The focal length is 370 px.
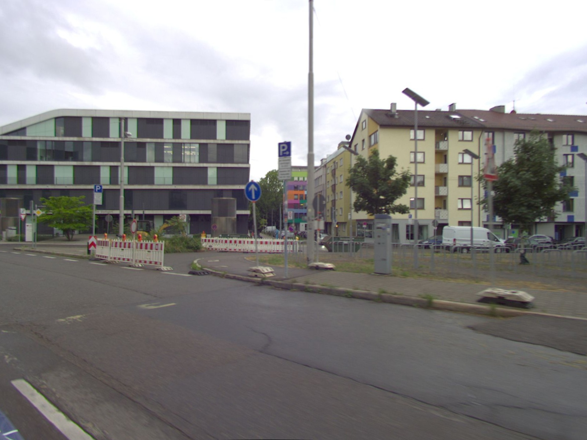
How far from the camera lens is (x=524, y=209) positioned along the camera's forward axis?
18067 millimetres

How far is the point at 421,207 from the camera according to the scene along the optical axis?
4620 cm

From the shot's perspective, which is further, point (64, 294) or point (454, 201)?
point (454, 201)

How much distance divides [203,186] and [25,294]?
155ft

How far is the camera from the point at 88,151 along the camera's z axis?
54595 millimetres

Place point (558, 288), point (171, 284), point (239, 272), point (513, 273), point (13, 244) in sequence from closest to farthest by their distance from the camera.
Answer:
point (558, 288) < point (171, 284) < point (239, 272) < point (513, 273) < point (13, 244)

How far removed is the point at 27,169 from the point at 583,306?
65.0 metres

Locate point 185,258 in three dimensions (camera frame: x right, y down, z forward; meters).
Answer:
(-8.44, 2.88, 27.96)

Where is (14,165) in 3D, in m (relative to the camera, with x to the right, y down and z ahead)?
(-41.93, -7.89, 52.53)

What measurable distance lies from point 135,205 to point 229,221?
16.6 meters

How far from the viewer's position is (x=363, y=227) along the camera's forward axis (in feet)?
174

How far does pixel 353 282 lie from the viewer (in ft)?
34.8

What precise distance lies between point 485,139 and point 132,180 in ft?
162

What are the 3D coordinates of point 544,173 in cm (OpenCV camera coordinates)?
(1159, -207, 1771)

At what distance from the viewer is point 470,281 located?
11257 mm

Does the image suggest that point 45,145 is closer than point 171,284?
No

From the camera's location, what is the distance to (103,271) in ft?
54.8

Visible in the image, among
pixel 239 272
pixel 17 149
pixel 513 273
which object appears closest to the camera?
pixel 239 272

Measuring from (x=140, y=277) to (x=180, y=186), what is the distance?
43311 mm

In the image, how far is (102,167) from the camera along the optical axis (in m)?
54.3

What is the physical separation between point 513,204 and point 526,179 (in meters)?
1.87

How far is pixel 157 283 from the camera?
12.4 metres

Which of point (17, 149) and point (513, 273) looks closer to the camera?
point (513, 273)
